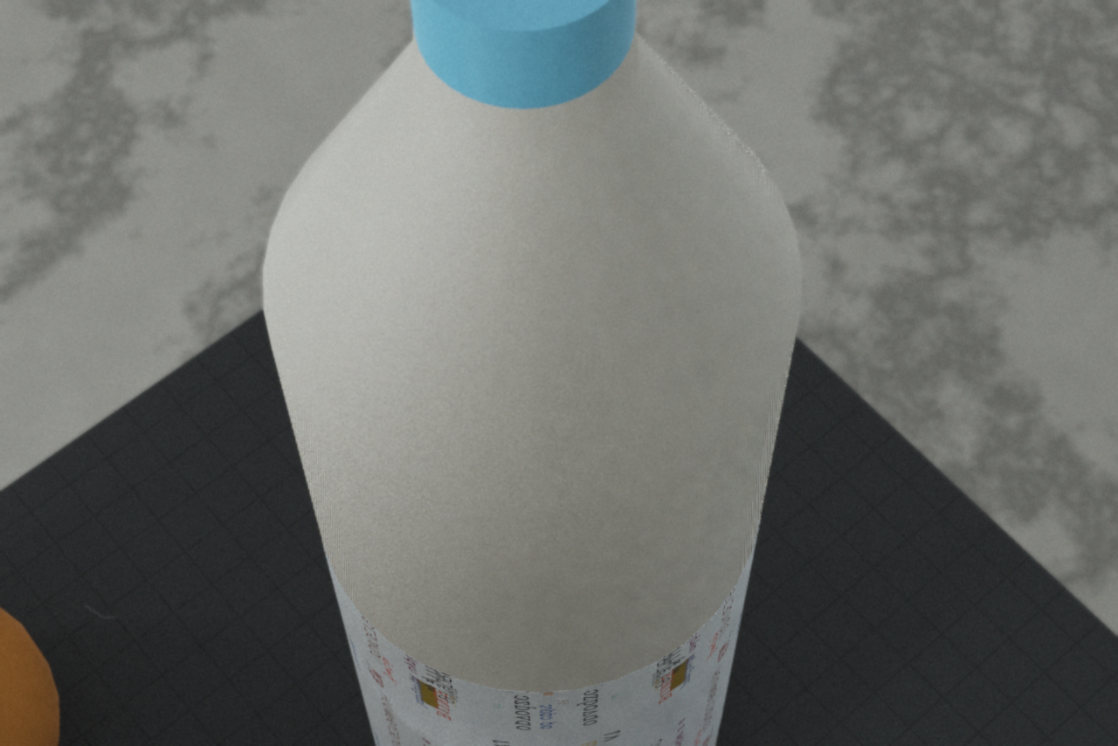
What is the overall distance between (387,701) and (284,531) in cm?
15.0

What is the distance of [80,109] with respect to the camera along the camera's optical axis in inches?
62.92

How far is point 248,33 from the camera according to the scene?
64.42 inches

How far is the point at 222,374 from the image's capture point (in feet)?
1.897

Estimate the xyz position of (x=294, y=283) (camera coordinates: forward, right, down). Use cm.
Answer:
(30.6, -4.1, -1.4)

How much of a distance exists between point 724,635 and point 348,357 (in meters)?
0.131

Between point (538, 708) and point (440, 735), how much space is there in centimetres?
3.8

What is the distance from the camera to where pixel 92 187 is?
1.560 meters

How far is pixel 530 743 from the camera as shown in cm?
39.1

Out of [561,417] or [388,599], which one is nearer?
[561,417]

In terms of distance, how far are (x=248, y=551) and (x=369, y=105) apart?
0.281 m

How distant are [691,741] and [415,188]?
7.79 inches

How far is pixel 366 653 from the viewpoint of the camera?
0.396m

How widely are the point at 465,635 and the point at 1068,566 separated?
1.118m

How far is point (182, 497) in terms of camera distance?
55.8 cm

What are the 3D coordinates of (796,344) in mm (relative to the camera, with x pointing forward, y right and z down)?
(582, 70, -8)

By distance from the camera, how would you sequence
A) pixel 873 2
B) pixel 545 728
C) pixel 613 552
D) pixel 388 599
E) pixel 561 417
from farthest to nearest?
pixel 873 2 → pixel 545 728 → pixel 388 599 → pixel 613 552 → pixel 561 417

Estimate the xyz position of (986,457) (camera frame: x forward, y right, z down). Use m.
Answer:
(1.438, 0.313, 0.062)

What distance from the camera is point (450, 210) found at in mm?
273

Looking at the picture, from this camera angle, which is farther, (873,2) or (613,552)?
(873,2)

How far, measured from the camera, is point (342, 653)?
0.535 m

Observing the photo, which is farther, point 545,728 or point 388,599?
point 545,728

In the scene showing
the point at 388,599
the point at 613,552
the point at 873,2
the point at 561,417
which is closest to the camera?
the point at 561,417
